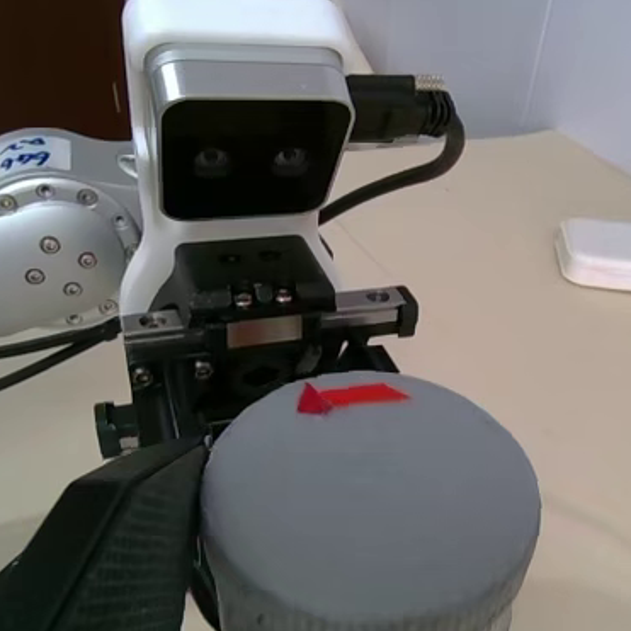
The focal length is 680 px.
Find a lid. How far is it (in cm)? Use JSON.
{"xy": [369, 526], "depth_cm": 9.0}
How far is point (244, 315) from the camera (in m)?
0.164
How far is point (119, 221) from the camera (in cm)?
23.0
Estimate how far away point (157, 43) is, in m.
0.135
